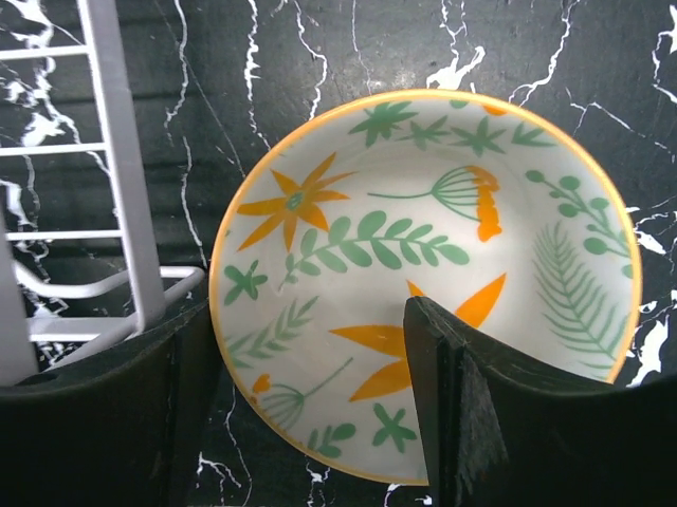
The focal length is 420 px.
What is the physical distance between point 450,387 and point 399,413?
2.28 inches

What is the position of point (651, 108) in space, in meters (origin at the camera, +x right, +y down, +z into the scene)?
(0.113, -0.054, 0.149)

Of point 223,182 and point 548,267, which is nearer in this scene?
point 548,267

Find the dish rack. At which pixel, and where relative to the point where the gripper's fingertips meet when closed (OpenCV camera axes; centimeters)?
(114,158), offset (-5.1, -4.3, -4.0)

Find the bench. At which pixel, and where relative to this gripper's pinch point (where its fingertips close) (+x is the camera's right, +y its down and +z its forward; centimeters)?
(349, 63), offset (1.2, -8.8, 0.3)

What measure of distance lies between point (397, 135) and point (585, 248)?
69mm

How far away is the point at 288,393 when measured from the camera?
0.14 meters

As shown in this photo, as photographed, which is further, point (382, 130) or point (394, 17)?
point (394, 17)

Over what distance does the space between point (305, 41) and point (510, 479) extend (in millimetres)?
149

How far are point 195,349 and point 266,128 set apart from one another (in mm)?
91

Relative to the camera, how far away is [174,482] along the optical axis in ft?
0.31

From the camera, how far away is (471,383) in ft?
0.27

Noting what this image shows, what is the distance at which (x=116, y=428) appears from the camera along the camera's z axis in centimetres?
6.9

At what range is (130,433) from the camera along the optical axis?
74 mm

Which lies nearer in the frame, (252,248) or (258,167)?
(258,167)

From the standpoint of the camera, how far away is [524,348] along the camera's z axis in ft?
0.47

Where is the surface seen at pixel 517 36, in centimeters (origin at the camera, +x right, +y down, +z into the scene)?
(6.3, -7.8, 14.6)

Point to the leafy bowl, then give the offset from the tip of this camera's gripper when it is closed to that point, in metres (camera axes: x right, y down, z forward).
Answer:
[423,211], offset (0.039, -0.033, 0.003)

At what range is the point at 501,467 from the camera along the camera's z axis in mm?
70

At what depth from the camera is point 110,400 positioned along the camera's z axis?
68 mm
